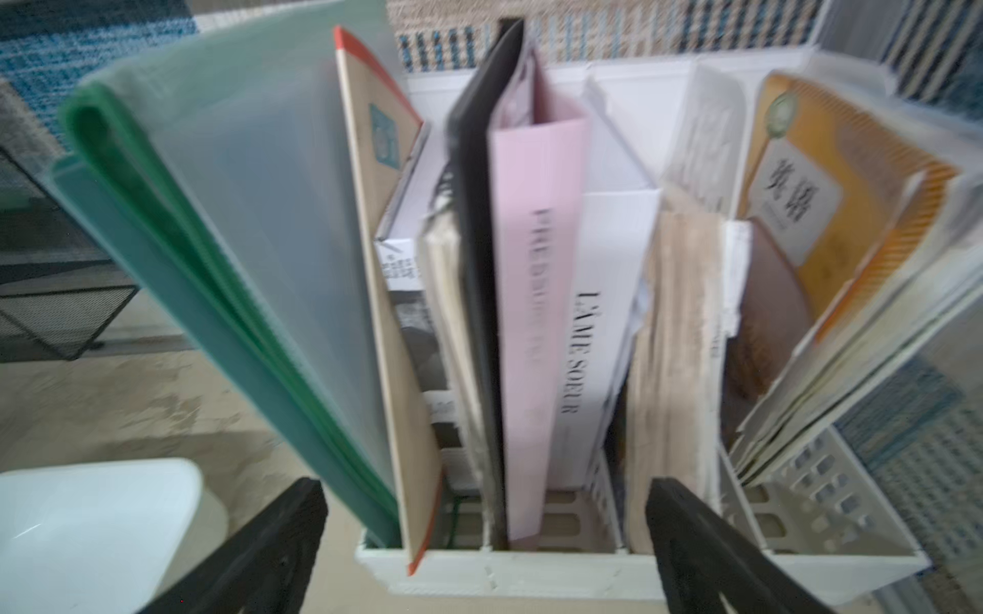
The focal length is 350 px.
- How far does the hand have to reach forward to get level with the white storage box at pixel 834,535?
- approx. 8.6 cm
- How far do the fingertips need to slide left or right to match up with the white storage box at pixel 834,535?
- 24.1 cm right
- In the camera's picture, would you move the gripper up or down to point at the white storage box at pixel 834,535?
- down
